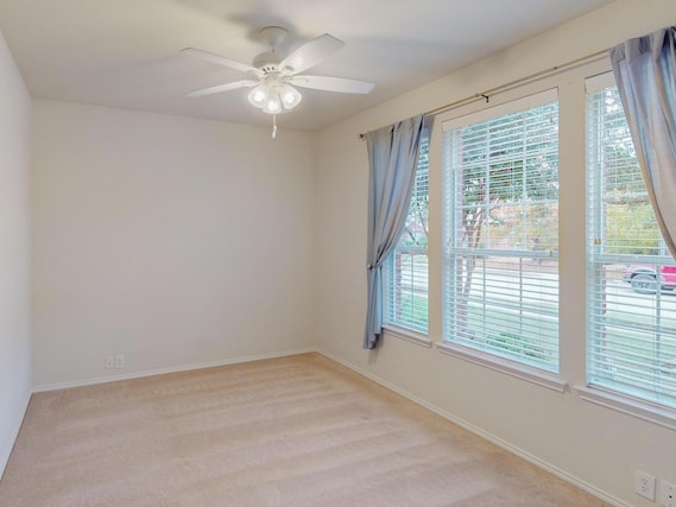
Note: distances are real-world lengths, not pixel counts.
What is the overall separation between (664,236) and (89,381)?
4498 mm

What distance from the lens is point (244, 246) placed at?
4.79m

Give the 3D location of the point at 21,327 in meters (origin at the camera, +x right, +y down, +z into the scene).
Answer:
(-2.45, 0.57, 3.28)

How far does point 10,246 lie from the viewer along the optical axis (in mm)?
2846

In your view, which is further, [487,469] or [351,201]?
[351,201]

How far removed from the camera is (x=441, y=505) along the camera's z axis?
2.27m

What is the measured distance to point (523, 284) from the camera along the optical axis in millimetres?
2858

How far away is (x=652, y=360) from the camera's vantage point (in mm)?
2216

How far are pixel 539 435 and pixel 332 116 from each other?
3.38 metres

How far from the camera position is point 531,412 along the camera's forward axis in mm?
2737

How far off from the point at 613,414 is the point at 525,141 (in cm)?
166

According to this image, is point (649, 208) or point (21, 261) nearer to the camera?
point (649, 208)

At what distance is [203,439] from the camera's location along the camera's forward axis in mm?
2956

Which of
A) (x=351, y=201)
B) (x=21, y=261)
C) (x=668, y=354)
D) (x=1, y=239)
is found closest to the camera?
(x=668, y=354)

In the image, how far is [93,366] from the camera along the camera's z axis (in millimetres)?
4031

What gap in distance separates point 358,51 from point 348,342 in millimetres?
2882

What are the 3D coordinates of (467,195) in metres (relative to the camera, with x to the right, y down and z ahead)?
(0.96, -0.43, 3.24)

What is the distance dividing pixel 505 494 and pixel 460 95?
2.62 metres

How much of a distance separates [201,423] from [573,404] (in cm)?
250

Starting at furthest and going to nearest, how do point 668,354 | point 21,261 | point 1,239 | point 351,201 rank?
point 351,201 → point 21,261 → point 1,239 → point 668,354

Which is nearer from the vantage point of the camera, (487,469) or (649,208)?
(649,208)

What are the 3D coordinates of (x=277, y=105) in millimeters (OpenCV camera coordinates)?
(-370, -905, 2625)

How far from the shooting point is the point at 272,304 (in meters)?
4.98
